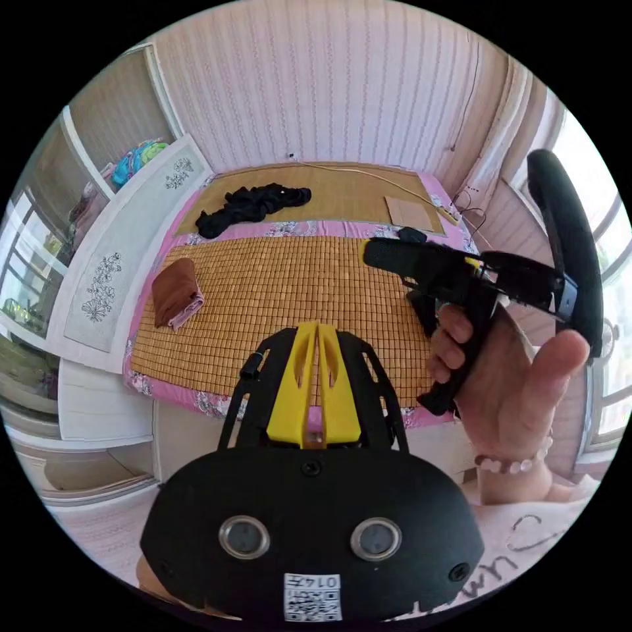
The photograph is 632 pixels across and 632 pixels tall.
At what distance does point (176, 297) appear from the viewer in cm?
79.1

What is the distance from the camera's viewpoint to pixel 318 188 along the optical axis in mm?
1226

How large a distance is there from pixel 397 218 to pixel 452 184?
124.4 cm

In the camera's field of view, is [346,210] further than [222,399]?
Yes

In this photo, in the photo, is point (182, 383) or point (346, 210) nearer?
point (182, 383)

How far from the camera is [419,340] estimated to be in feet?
2.569

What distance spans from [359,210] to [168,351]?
1465mm

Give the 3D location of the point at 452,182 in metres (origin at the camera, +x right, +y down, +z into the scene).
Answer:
(1.436, -1.500, 1.331)

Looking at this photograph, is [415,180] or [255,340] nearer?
[255,340]

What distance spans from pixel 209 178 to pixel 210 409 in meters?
2.236

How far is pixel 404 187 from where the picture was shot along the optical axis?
121.2 cm

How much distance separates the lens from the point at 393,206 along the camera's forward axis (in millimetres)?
1111

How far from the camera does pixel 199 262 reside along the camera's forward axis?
102.1cm

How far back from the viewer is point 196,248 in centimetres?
107.2

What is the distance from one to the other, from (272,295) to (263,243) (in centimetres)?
38.3

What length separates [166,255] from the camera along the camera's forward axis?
1.082 m

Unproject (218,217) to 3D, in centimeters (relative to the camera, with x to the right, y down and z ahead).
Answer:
(-71.4, -74.4, 108.4)

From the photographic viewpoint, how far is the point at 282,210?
1146 millimetres

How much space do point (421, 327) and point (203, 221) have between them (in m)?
1.569

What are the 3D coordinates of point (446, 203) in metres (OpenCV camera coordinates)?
(1.063, -0.997, 1.142)

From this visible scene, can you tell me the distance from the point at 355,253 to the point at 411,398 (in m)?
0.776
